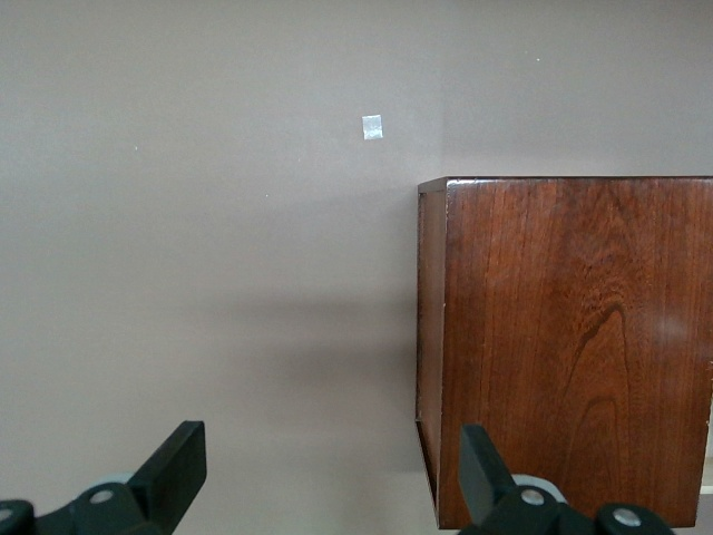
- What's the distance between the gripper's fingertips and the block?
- approx 0.297 m
